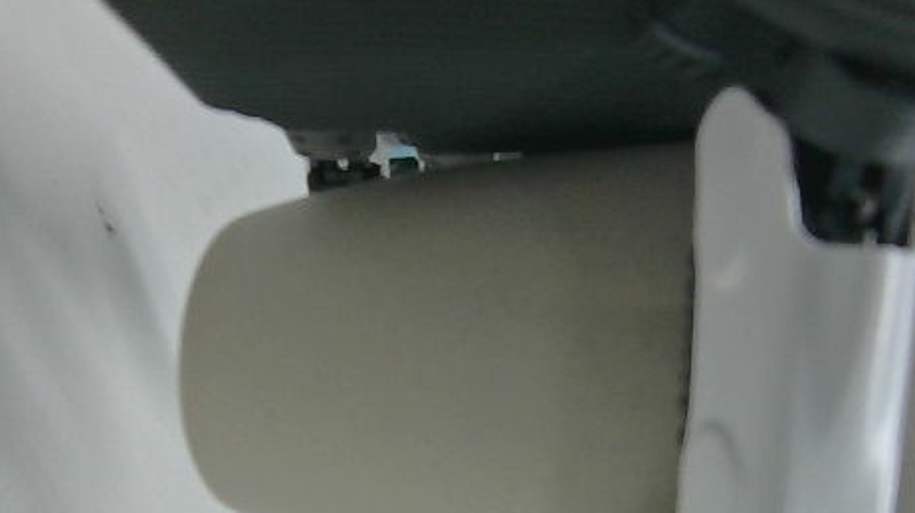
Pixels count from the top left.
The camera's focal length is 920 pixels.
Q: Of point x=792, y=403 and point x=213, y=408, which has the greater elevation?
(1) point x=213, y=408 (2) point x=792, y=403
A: (2) point x=792, y=403
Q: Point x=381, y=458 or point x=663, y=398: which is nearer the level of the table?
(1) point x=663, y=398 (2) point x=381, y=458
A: (2) point x=381, y=458
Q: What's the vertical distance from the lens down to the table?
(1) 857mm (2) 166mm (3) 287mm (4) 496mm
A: (2) 166mm
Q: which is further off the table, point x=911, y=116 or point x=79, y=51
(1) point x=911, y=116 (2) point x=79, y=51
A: (1) point x=911, y=116
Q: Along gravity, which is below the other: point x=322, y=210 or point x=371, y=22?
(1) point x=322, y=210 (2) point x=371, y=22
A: (1) point x=322, y=210
